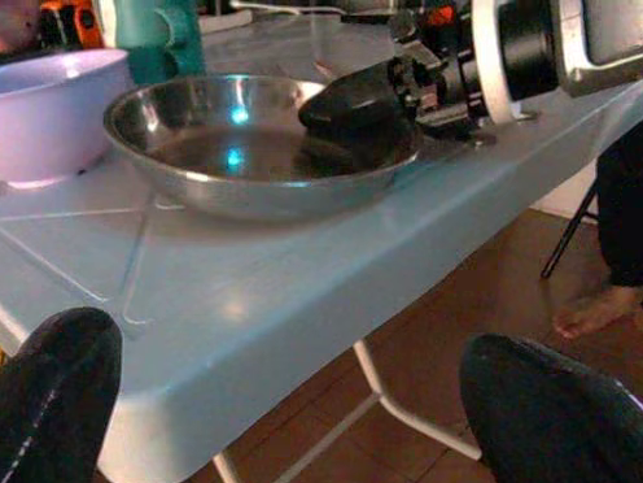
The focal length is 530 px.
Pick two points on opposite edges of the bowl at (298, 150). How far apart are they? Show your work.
Physical size ≈ 15.1 cm
Opposite edges: (111, 139), (414, 157)
Size in the image = √((414 − 111)² + (157 − 139)²) = 304 px
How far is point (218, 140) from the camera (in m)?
0.34
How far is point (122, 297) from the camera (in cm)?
22.0
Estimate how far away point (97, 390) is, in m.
0.09
